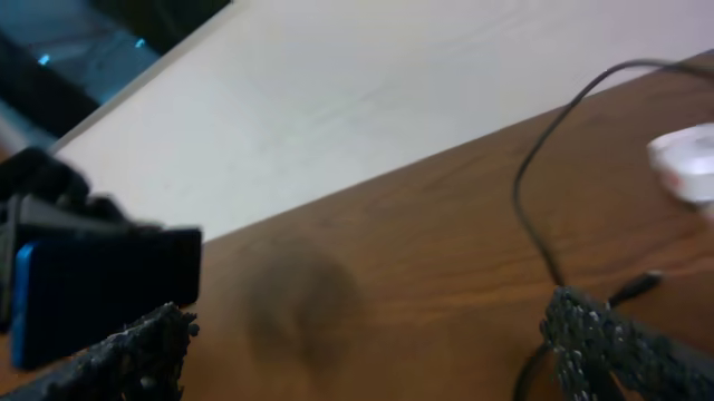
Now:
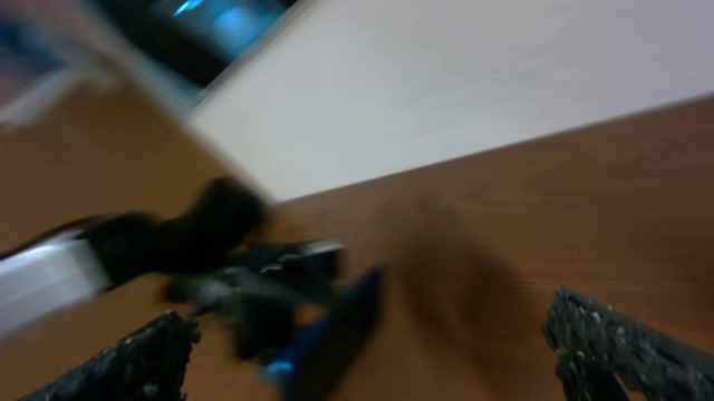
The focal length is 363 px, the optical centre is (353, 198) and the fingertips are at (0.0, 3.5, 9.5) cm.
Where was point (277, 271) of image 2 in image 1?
[69, 204]
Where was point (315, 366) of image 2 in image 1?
[86, 282]
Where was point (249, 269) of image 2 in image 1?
[35, 195]
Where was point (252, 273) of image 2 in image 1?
[34, 198]
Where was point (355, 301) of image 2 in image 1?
[169, 239]
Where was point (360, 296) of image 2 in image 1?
[177, 237]
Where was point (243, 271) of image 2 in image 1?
[28, 197]
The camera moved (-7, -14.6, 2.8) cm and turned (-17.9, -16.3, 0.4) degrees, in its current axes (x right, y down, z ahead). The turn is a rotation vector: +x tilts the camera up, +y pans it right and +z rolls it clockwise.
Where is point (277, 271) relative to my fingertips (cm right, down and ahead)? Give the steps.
Match in image 1: (69, 204)
Lens distortion: small
Without the rotation = (69, 204) rotated by (17.9, 16.3, -0.4) degrees = (201, 96)
Shift in y = 96 - 271 = -175 px
Pixels from centre = 96 - 198 = -102 px
Depth = (focal length · move down - pixels from centre · move ahead) / shift = (363 · (-14.6) - (-102) · 2.8) / (-175) = (-5299.8 - (-285.6)) / (-175) = -5014.2 / (-175) = 28.7 cm
Right of the camera = (x - centre x) · depth / focal length = (277 - 353) · 28.7 / 363 = -6.0 cm
Down from the camera = (y - centre y) · depth / focal length = (271 - 198) · 28.7 / 363 = 5.8 cm
From the fingertips = (right, down, depth) - fingertips = (-6.0, 5.8, 28.7) - (0.0, 3.5, 9.5) = (-6.0, 2.3, 19.2) cm
Between the fingers? no
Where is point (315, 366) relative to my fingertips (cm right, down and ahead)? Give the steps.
Match in image 1: (86, 282)
Lens distortion: small
Without the rotation = (86, 282) rotated by (17.9, 16.3, -0.4) degrees = (225, 164)
Shift in y = 164 - 366 = -202 px
Pixels from centre = 164 - 198 = -34 px
Depth = (focal length · move down - pixels from centre · move ahead) / shift = (363 · (-14.6) - (-34) · 2.8) / (-202) = (-5299.8 - (-95.2)) / (-202) = -5204.6 / (-202) = 25.8 cm
Right of the camera = (x - centre x) · depth / focal length = (315 - 353) · 25.8 / 363 = -2.7 cm
Down from the camera = (y - centre y) · depth / focal length = (366 - 198) · 25.8 / 363 = 11.9 cm
From the fingertips = (right, down, depth) - fingertips = (-2.7, 11.9, 25.8) - (0.0, 3.5, 9.5) = (-2.7, 8.4, 16.3) cm
Between the fingers? no
